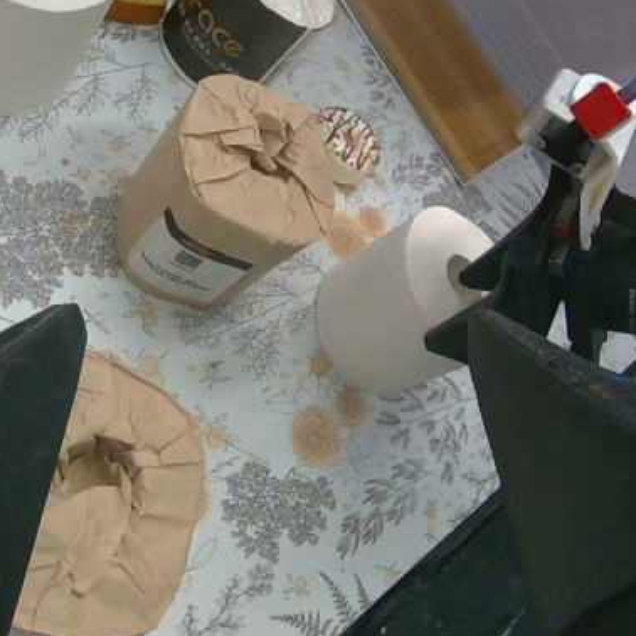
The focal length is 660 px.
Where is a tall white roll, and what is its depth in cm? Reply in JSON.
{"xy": [399, 288], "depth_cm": 42.2}
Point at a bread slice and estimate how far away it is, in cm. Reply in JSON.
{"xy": [142, 0], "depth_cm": 49.8}
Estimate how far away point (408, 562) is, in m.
0.448
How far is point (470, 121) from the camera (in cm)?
72.3
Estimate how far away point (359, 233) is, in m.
0.562
